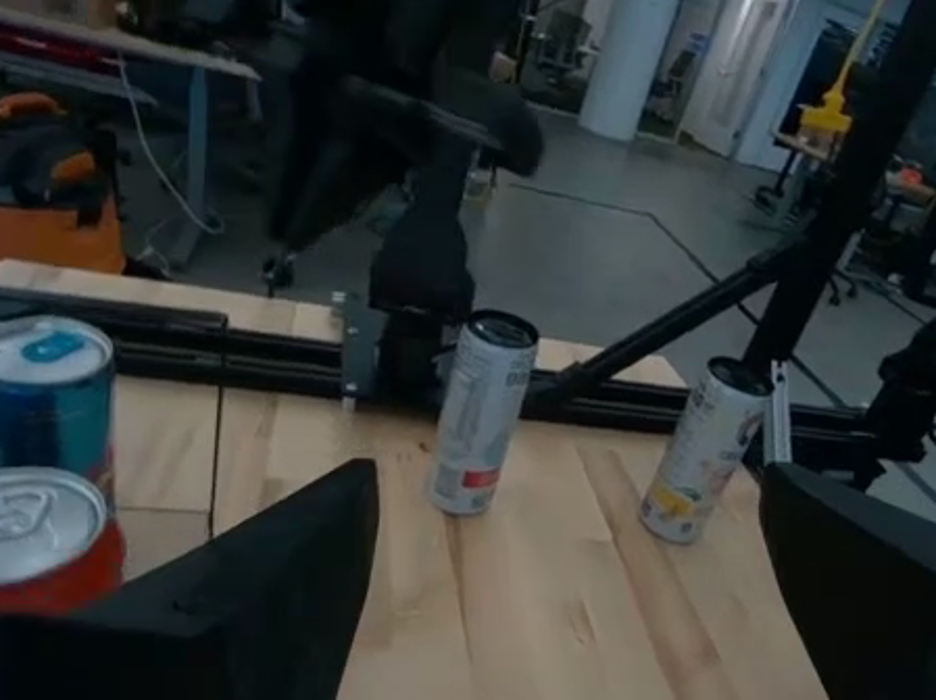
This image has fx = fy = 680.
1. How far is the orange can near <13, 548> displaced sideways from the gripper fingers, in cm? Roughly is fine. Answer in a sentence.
Measured left/right from the fingertips, the orange can near <13, 548> sits 18 cm left.
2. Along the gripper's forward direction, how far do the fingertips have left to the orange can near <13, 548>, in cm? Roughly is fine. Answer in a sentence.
The axial distance from the jaws to the orange can near <13, 548> is 9 cm.
